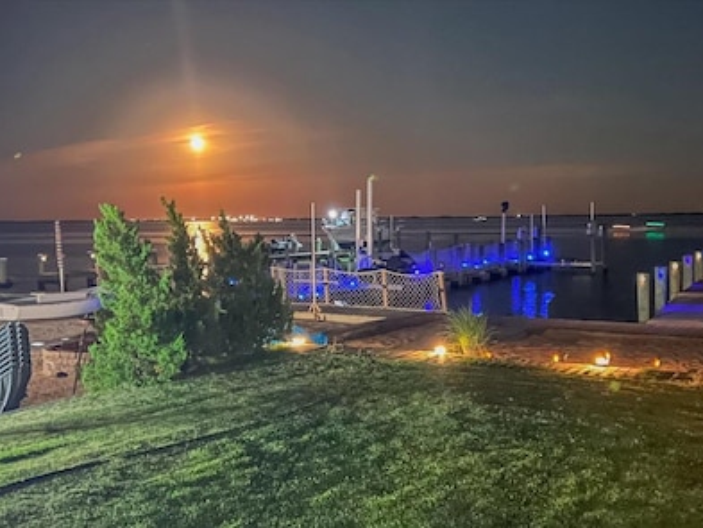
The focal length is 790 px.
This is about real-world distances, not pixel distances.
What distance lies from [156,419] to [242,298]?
3.18 metres

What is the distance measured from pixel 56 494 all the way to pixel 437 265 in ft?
90.3

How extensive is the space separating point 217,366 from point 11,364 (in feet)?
7.20

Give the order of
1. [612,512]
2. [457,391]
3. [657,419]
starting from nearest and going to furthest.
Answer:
[612,512], [657,419], [457,391]

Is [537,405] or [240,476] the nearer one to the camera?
[240,476]

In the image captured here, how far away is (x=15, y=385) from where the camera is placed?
8736 millimetres

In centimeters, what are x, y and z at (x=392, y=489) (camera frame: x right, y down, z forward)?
(26, 142, 498)

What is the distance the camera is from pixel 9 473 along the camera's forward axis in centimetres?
571

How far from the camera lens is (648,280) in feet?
56.9

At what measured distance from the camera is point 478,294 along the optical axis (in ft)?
100

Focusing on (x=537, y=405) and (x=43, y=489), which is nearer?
(x=43, y=489)

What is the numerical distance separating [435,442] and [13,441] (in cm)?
343

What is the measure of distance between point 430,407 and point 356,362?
2536 millimetres

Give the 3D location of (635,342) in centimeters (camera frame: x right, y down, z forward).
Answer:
(396, 110, 1076)

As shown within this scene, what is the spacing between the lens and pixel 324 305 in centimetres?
1620

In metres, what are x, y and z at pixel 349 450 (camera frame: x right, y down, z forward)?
(-0.01, 1.39, 5.92)

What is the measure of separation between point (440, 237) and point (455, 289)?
43.8 metres

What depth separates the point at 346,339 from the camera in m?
11.7

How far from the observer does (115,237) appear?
29.7ft

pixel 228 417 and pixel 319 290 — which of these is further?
pixel 319 290

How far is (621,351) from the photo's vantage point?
10085 mm

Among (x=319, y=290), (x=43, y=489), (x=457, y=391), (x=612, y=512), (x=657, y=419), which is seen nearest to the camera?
(x=612, y=512)

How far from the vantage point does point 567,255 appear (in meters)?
50.3
